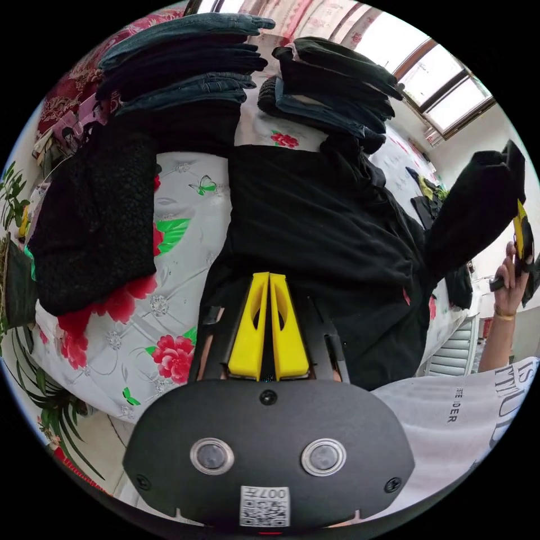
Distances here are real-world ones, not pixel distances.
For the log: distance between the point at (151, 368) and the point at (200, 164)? 0.470 metres
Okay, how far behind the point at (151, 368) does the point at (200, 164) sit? 0.108 metres
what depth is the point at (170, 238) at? 0.272 metres
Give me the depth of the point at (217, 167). 0.332 metres
